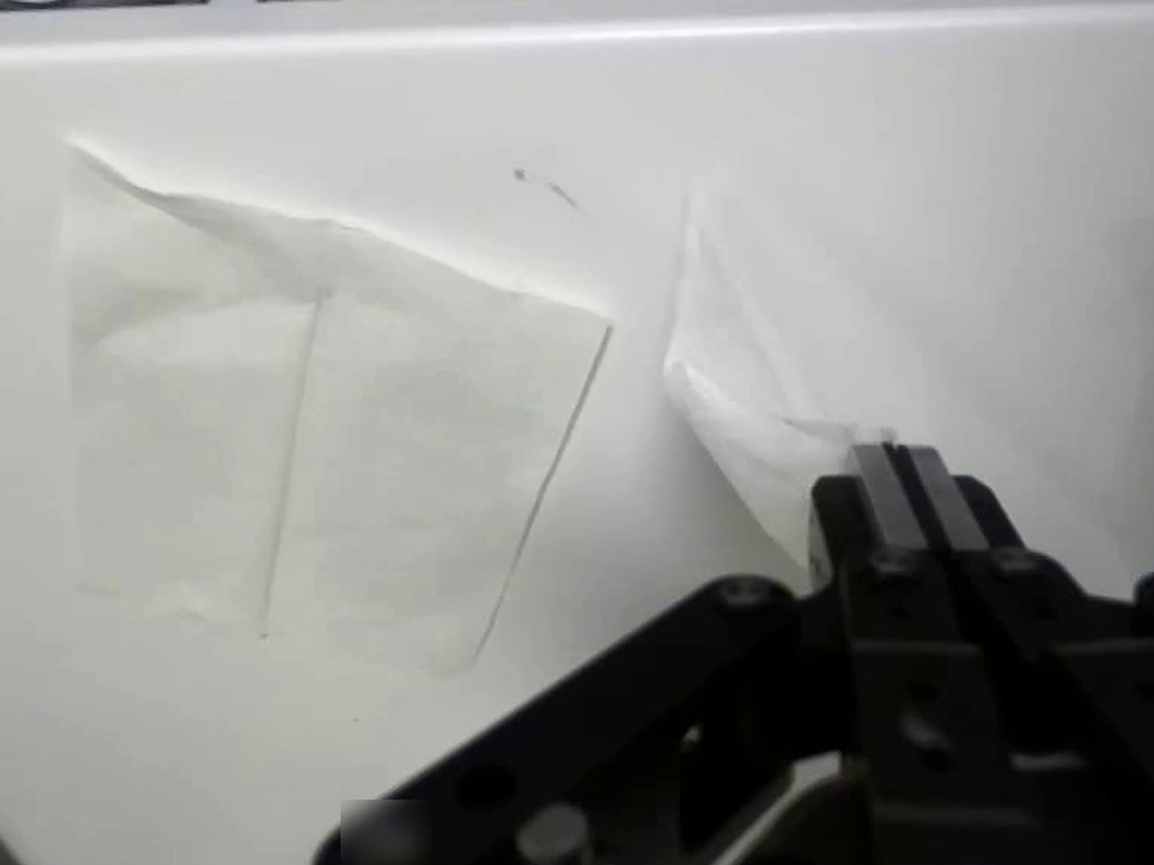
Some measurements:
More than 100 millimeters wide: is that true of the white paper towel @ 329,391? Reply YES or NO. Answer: YES
